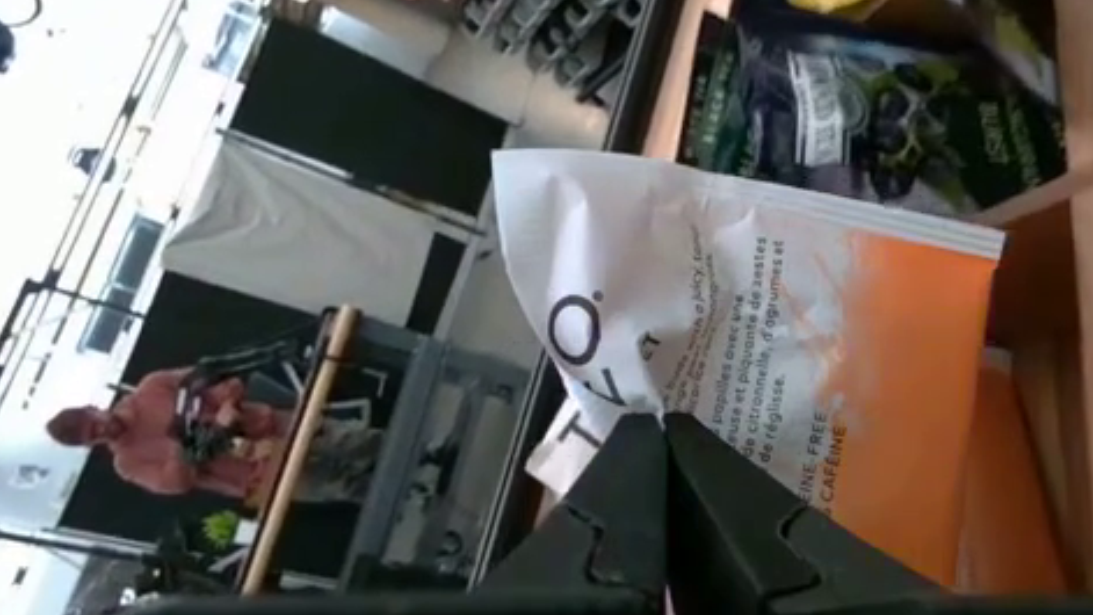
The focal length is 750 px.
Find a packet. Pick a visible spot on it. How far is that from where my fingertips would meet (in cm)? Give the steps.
Where the fingertips would meet: at (662, 454), depth ≈ 11.0 cm
Packet: at (759, 305), depth ≈ 11.2 cm
Ahead = object depth − fingertip depth = 11.2 − 11.0 = 0.2 cm
Right of the fingertips ≈ 1.5 cm
Down from the fingertips ≈ -2.2 cm
Total distance = √(ahead² + right² + down²) = √(0.2² + 1.5² + (-2.2)²) = 2.7 cm
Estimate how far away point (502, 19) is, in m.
3.172
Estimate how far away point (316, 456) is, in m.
2.624
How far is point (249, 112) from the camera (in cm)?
431.3
